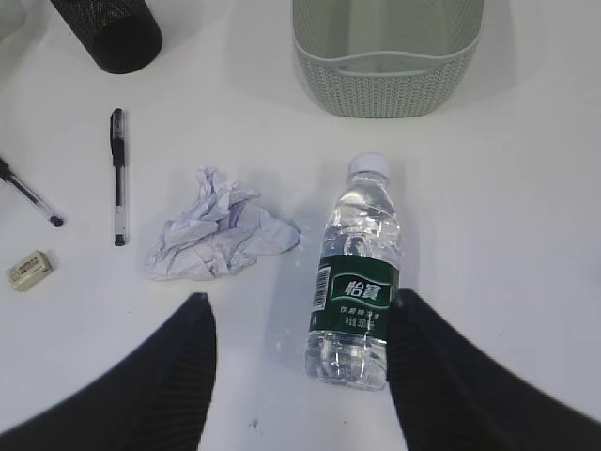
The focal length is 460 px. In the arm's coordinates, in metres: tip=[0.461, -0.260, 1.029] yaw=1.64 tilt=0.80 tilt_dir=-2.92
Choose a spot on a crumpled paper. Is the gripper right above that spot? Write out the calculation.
Crumpled paper: pixel (221, 240)
Spot straight below the gripper: (337, 349)
Gap right in the image ≈ -0.093 m
Gap up in the image ≈ 0.089 m
Image right, in the arm's axes = (cos(yaw), sin(yaw)) = (cos(1.64), sin(1.64)) = (-0.069, 0.998)
Image up, in the arm's axes = (-sin(yaw), cos(yaw)) = (-0.998, -0.069)
Move = gap right × image right + gap up × image up = -0.093 × (-0.069, 0.998) + 0.089 × (-0.998, -0.069) = (-0.082, -0.099) m
New position = tip + move = (0.461, -0.260) + (-0.082, -0.099) = (0.379, -0.359) m
Distance to move = √((-0.082)² + (-0.099)²) = 0.129 m
Lined up (within 0.02 m)? 0.129 ≥ 0.02, so no
